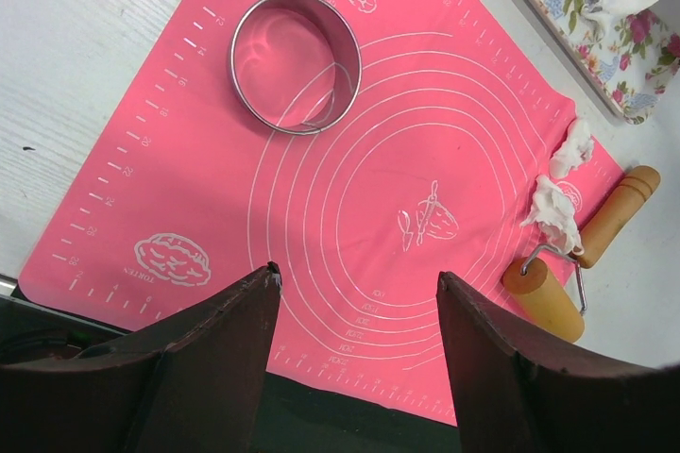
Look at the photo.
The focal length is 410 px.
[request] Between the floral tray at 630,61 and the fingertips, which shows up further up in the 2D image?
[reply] the floral tray at 630,61
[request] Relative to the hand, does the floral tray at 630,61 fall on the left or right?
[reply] right
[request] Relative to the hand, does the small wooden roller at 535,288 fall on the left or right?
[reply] right
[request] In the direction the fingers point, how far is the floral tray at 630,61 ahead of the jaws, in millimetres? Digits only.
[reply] 263
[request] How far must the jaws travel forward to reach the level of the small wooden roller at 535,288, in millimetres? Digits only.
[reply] 97
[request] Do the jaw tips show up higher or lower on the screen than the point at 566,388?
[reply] higher
